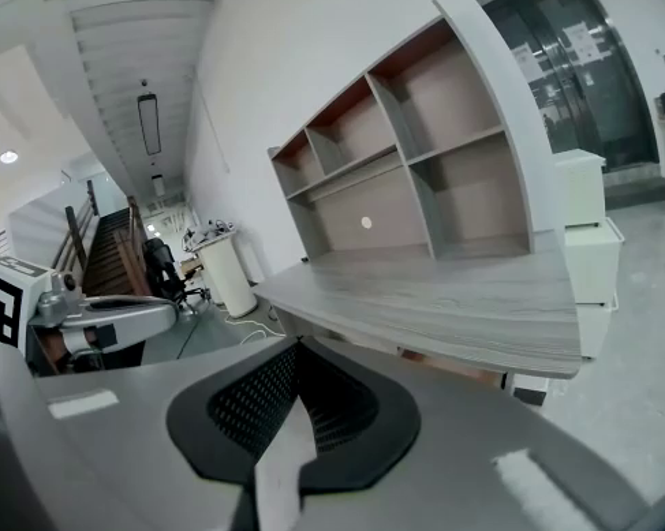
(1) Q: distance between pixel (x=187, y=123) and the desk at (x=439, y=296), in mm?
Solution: 3439 mm.
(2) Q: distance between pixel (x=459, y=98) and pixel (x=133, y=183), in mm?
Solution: 4723 mm.
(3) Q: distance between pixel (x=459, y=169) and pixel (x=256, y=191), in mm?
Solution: 1307 mm.
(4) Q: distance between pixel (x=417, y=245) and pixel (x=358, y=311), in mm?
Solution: 380 mm.
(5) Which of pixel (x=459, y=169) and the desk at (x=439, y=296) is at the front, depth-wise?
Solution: The desk at (x=439, y=296).
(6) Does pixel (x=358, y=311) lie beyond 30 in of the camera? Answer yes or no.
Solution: No.
